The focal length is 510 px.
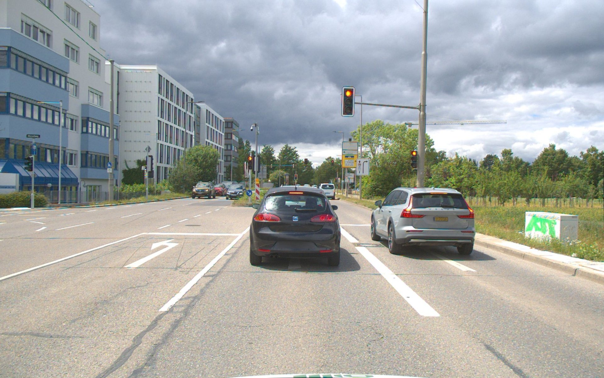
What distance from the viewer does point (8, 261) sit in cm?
999

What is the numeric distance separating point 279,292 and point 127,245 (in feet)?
21.6

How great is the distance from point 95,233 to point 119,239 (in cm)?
253

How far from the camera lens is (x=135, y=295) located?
7.01 m

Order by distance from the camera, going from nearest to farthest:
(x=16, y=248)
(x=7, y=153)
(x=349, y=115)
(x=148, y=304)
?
(x=148, y=304) → (x=16, y=248) → (x=349, y=115) → (x=7, y=153)

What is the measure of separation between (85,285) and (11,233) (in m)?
10.2

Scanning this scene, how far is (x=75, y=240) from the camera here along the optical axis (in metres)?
13.8

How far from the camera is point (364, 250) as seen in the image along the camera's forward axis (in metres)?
12.1

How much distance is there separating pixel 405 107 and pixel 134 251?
17483 millimetres

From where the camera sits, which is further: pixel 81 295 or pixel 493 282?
pixel 493 282

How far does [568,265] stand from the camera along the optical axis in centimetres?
935

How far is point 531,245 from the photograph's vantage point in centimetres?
1231

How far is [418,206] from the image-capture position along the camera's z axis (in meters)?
10.8

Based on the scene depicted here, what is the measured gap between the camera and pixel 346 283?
26.0 ft

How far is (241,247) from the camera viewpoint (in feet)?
40.4

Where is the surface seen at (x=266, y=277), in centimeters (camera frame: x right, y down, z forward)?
(-67, 146, 853)

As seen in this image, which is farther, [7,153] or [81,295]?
[7,153]

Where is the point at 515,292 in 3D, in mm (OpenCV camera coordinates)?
(3045, 1479, 7408)

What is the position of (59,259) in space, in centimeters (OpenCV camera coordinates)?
(-491, 139, 1009)

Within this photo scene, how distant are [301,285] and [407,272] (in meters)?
2.20

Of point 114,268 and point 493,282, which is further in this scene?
point 114,268

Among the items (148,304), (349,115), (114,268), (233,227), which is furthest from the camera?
(349,115)

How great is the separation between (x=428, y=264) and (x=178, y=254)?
5.28 metres
